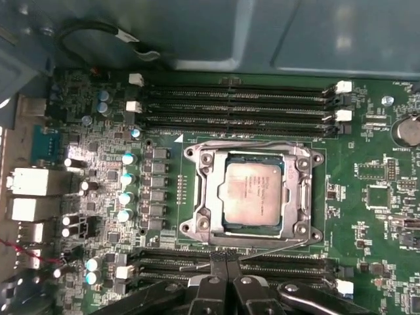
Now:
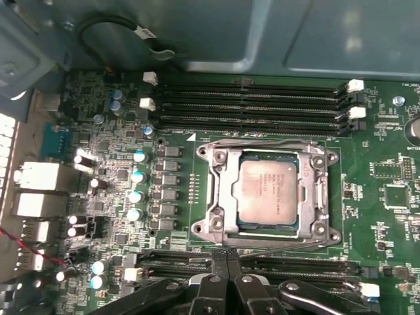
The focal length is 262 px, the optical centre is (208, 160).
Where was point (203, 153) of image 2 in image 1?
[191, 154]
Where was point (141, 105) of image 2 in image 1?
[127, 109]
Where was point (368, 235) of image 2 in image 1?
[348, 234]
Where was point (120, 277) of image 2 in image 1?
[113, 273]
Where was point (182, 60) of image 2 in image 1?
[168, 59]
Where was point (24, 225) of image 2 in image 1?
[20, 227]
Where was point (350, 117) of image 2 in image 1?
[336, 120]
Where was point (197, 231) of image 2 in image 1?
[185, 230]
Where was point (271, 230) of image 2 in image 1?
[255, 230]
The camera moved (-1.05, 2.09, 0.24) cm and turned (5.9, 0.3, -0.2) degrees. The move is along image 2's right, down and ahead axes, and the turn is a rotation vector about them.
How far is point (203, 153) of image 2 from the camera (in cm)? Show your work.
In image 1: (191, 154)
Lens distortion: small
Without the rotation = (191, 154) rotated by (-5.9, -0.3, 0.2) degrees = (190, 181)
Shift in y = 181 - 153 = 28 px
Pixels from centre = 181 - 160 = 21 px
Depth = (focal length * move down - pixels from centre * move ahead) / shift = (262 * 2.09 - 21 * 0.24) / 28 = (547.58 - 5.04) / 28 = 542.54 / 28 = 19.4 cm
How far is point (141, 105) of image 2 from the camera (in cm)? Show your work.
In image 1: (127, 109)
Lens distortion: small
Without the rotation = (127, 109) rotated by (-5.9, -0.3, 0.2) degrees = (127, 136)
Shift in y = 136 - 105 = 31 px
Pixels from centre = 136 - 160 = -24 px
Depth = (focal length * move down - pixels from centre * move ahead) / shift = (262 * 2.09 - (-24) * 0.24) / 31 = (547.58 - (-5.76)) / 31 = 553.34 / 31 = 17.8 cm
